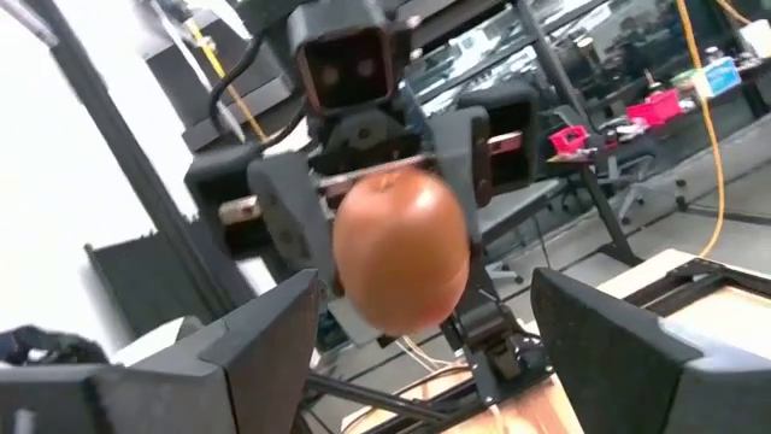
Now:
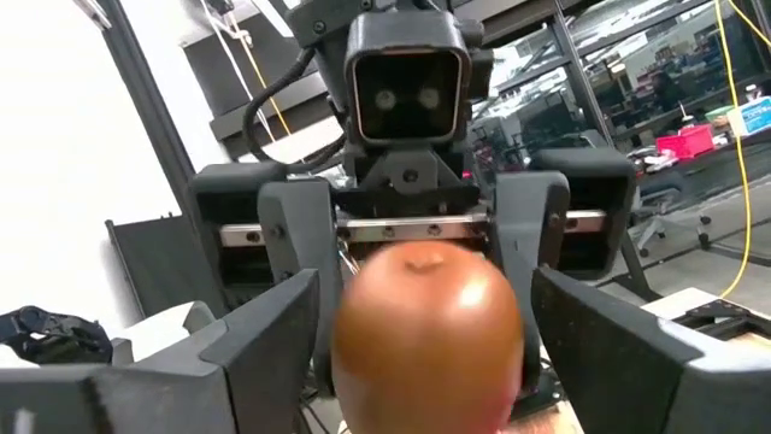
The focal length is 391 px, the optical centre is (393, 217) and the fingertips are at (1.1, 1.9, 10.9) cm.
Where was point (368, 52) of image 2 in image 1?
[310, 40]
